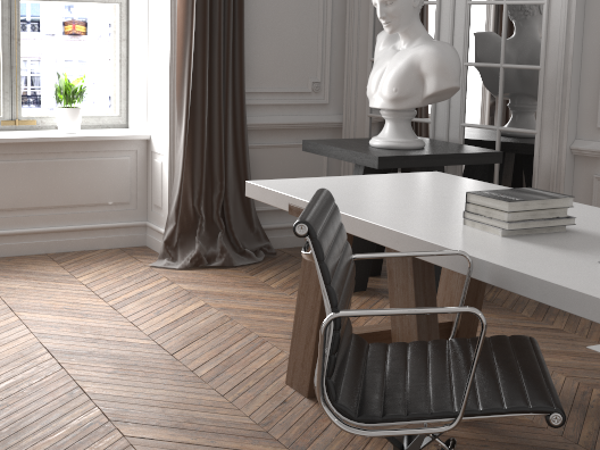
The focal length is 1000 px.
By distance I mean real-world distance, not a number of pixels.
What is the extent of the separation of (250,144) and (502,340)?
3.60 metres

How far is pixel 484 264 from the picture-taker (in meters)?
2.60

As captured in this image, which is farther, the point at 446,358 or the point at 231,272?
the point at 231,272

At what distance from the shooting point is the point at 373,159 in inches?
188

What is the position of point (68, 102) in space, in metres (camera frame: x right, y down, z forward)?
(-1.37, -0.72, 5.90)

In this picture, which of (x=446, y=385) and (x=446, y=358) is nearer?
(x=446, y=385)

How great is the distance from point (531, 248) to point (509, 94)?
8.91 feet

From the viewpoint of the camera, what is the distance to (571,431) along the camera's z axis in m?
3.45

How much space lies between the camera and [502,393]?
2.21m

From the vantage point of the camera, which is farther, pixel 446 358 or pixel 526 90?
pixel 526 90

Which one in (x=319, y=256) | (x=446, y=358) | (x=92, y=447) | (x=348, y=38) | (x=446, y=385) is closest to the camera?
(x=319, y=256)

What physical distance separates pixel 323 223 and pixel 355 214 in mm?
937

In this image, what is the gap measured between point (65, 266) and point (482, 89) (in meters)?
2.49

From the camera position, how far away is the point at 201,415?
3.50 m

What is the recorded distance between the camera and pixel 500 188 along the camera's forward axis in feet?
12.6

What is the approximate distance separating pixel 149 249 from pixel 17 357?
2.08m

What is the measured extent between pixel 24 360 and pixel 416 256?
202 centimetres

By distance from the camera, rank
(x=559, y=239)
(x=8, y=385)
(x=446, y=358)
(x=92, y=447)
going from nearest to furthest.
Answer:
(x=446, y=358) < (x=559, y=239) < (x=92, y=447) < (x=8, y=385)

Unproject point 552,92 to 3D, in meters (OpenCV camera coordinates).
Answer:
(1.29, -0.68, 5.13)

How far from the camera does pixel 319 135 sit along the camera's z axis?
6228 millimetres

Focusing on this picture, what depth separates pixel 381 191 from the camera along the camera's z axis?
12.1ft

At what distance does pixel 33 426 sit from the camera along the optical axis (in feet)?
11.0

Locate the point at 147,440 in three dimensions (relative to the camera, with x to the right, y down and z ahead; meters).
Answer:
(-0.49, 0.69, 3.27)
